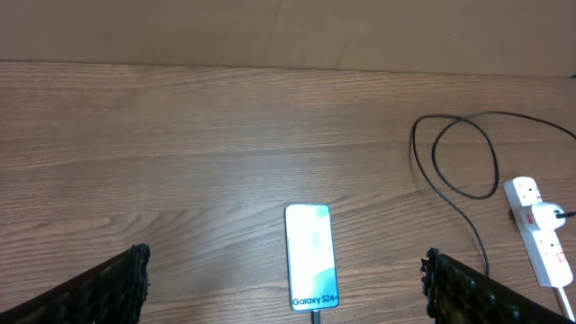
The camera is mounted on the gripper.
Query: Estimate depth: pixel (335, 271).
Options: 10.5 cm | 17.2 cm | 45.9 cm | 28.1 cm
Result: 45.9 cm
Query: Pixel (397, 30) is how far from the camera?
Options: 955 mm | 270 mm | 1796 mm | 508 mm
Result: 508 mm
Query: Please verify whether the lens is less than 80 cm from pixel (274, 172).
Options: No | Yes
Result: Yes
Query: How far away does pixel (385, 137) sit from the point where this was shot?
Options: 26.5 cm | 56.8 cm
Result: 56.8 cm
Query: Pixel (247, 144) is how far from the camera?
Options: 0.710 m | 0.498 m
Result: 0.498 m
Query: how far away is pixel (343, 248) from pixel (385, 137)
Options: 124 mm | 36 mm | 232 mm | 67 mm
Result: 232 mm
